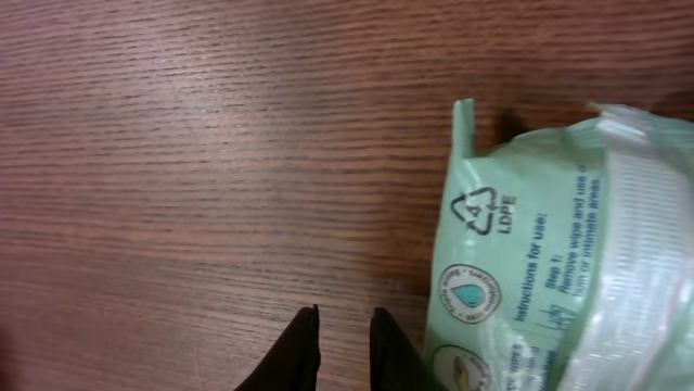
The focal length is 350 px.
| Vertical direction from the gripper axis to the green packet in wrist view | Up. |
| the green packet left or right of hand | Right. |
